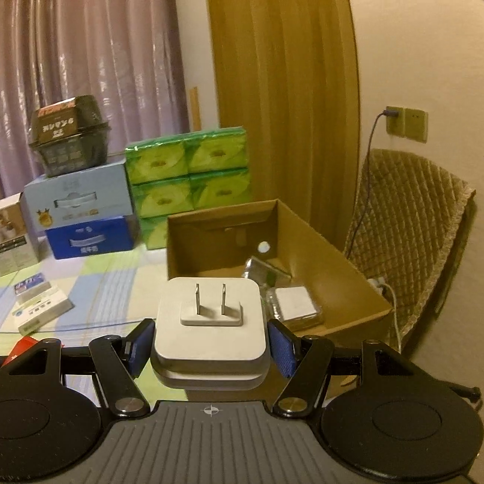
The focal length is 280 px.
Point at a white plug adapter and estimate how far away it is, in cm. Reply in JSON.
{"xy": [210, 340], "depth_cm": 11.8}
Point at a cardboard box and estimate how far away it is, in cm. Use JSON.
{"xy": [92, 194], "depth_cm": 58.7}
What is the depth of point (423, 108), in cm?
49.8
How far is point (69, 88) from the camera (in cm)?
119.9
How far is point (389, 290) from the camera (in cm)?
67.9
